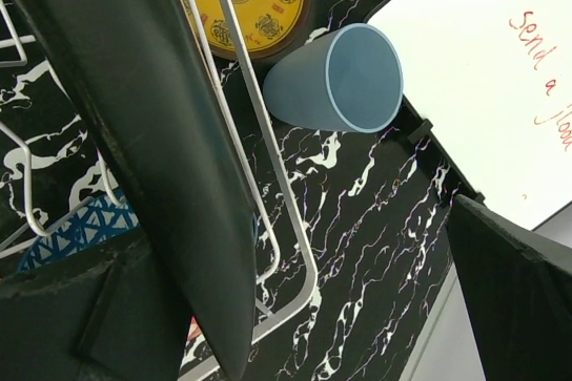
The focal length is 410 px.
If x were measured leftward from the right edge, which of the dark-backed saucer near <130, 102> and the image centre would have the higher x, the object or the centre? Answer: the object
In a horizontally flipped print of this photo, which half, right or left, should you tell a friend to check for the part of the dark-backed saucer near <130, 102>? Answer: right
